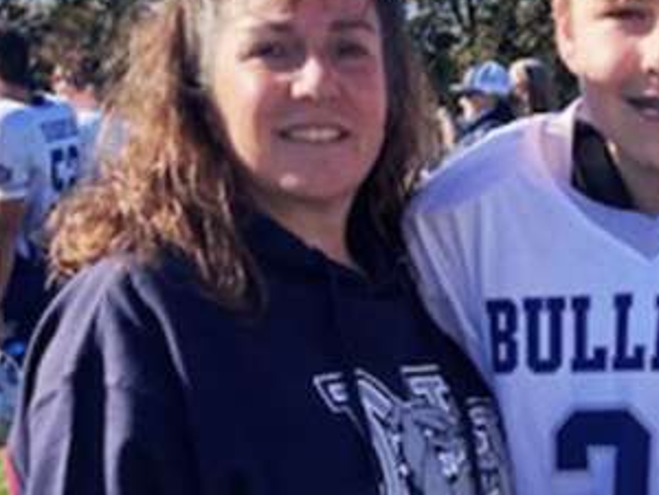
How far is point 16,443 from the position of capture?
1.76 meters

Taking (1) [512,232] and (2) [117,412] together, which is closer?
(2) [117,412]

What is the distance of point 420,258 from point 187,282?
42 cm

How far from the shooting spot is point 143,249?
1.69 metres

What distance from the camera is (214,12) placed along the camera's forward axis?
183 cm

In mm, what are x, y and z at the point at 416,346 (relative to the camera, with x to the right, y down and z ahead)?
(104, 118, 1855)

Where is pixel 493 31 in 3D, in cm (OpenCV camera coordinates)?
(487, -637, 4634)

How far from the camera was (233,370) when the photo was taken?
1626 millimetres

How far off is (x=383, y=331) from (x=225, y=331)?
0.24 metres

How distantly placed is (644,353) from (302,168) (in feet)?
1.52

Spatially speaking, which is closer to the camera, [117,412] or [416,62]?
[117,412]

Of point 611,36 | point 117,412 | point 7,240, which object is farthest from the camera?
point 7,240

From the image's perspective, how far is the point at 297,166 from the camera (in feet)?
5.85

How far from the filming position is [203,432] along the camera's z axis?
1582 mm

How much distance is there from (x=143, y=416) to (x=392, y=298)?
0.42 meters

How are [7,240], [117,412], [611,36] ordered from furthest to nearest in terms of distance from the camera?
[7,240] → [611,36] → [117,412]

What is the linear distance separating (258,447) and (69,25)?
44934mm

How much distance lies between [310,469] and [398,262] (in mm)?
406

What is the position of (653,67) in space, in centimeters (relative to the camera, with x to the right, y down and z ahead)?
(38, -21, 182)

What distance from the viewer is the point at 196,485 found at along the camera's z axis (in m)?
1.58

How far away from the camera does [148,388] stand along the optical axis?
158cm

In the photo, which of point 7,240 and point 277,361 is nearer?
point 277,361

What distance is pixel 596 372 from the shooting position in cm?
185
